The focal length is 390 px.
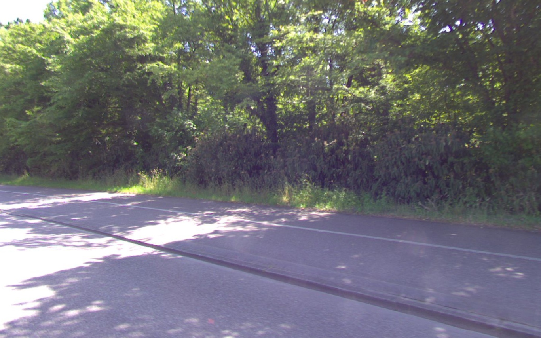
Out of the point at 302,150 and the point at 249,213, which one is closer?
the point at 249,213

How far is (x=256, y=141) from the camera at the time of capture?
16.4m

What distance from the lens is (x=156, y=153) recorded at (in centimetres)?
2390

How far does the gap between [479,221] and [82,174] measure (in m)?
23.6

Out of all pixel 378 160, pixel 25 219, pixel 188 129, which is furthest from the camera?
pixel 188 129

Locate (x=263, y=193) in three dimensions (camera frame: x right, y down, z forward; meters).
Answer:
(-0.24, 0.80, 13.36)

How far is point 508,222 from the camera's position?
755 centimetres

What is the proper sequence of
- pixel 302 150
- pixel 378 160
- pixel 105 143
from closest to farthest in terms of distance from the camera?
pixel 378 160 < pixel 302 150 < pixel 105 143

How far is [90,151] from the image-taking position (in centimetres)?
2420

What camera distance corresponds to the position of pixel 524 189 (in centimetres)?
949

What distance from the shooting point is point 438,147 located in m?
10.0

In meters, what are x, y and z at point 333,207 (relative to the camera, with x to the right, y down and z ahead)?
(1.70, 1.01, 10.53)

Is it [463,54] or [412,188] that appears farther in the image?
[412,188]

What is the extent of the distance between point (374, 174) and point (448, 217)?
4.51 m

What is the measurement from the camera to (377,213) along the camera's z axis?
30.6 ft

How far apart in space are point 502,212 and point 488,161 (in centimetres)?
273

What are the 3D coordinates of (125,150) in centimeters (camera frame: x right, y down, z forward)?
(-910, -114, 2505)

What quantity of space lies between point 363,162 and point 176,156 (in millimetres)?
10627

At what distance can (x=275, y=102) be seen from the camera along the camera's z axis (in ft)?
55.4

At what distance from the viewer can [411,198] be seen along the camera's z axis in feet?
36.0

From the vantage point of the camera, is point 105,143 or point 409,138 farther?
point 105,143

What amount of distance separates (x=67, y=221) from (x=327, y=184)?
319 inches

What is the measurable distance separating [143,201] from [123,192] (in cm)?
356
